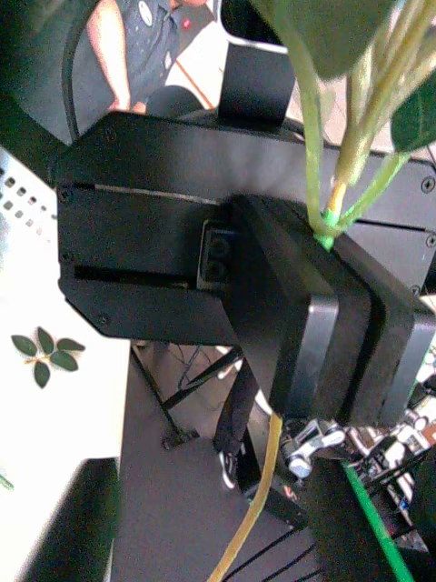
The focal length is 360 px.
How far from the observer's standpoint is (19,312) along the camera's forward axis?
57.1cm

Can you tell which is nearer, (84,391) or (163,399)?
(84,391)

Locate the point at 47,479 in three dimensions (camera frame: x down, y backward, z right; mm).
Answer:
(225, -421, -201)

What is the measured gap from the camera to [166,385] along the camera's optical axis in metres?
2.438

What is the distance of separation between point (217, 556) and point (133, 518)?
538mm

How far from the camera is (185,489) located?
185.1 cm

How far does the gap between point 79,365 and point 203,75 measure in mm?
5772

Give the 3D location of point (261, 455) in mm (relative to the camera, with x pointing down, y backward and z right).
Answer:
(1114, -2410, 307)

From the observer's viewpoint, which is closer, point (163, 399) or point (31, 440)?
point (31, 440)

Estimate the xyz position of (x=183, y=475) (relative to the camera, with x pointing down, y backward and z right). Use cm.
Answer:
(99.5, -191.6, -17.3)

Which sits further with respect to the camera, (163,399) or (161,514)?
(163,399)

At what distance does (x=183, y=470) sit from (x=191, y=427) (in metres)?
0.367

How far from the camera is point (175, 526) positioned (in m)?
1.630

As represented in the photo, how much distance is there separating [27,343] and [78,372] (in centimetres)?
9.8

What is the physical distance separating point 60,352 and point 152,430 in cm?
153.9

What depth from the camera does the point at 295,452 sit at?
243.5cm

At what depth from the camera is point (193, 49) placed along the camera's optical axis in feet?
16.894

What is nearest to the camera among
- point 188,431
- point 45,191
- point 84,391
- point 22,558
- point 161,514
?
point 22,558

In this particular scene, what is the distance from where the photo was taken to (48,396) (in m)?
0.508

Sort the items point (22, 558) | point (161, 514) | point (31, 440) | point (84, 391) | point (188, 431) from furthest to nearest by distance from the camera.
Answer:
point (188, 431), point (161, 514), point (84, 391), point (31, 440), point (22, 558)

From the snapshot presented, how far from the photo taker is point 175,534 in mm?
1597

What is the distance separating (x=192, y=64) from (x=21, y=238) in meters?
5.574

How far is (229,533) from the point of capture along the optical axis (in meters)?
1.887
